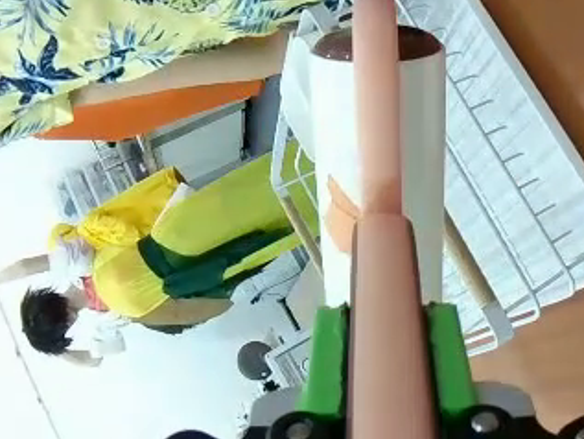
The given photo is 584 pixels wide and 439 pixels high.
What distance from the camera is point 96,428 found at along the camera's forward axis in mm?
4602

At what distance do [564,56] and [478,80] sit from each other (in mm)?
91

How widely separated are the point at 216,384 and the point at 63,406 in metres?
1.17

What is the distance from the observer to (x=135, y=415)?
4700mm

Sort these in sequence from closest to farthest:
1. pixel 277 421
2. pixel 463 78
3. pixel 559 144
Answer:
1. pixel 277 421
2. pixel 559 144
3. pixel 463 78

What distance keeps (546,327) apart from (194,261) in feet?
6.03

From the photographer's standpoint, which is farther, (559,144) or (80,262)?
(80,262)

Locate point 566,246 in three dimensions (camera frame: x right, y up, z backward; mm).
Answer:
(213, -22, -489)

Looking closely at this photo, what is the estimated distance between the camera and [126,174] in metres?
5.05

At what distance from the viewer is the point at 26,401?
4.47 metres

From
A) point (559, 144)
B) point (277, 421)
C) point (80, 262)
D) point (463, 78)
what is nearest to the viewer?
point (277, 421)

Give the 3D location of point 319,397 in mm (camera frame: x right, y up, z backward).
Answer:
(4, -33, -120)

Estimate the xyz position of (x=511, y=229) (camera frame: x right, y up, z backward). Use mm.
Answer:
(169, -9, -498)

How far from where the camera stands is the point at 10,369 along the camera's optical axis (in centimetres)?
448.4

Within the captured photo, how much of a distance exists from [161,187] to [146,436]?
199.5 centimetres

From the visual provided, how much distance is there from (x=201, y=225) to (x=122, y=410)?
9.270ft

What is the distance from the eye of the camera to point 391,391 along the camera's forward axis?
0.378ft

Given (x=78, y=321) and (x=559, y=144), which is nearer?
(x=559, y=144)

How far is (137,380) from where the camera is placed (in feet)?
15.66

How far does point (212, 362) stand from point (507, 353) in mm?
4363

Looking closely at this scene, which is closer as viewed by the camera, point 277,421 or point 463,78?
point 277,421

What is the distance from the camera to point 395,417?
0.11m

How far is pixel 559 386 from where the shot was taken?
2.287ft
